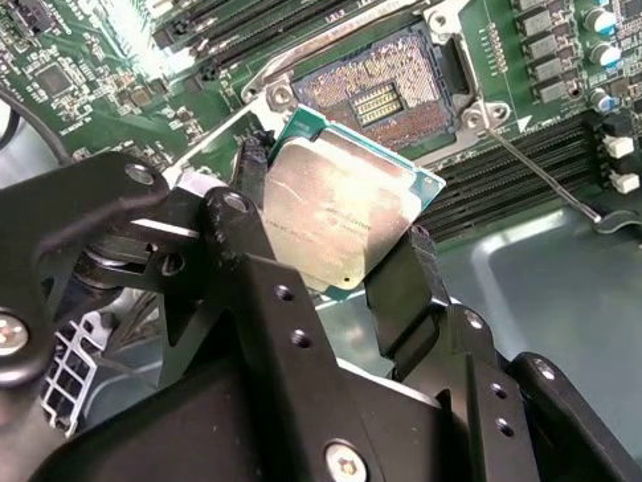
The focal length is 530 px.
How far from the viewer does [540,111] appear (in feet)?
0.775

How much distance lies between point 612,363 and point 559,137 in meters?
0.102

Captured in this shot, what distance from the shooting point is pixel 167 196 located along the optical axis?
0.351 ft

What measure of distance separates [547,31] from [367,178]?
125mm

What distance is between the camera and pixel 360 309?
0.909 ft

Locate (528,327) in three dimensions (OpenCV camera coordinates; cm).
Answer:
(8.8, 3.7, 22.7)

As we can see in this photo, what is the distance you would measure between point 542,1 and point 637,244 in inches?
4.44

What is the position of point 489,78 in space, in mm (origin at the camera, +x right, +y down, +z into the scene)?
(71, -69, 226)

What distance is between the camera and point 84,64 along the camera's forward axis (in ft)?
0.710

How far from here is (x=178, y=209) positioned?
113 millimetres

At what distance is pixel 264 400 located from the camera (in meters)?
0.071

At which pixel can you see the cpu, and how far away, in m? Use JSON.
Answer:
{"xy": [340, 208], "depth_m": 0.145}

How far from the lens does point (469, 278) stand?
0.261 meters

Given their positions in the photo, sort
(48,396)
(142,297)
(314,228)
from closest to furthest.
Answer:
(314,228), (48,396), (142,297)

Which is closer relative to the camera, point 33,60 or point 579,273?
point 33,60

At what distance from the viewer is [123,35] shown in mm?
210

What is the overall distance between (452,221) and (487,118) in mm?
56

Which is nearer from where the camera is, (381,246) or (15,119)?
(381,246)
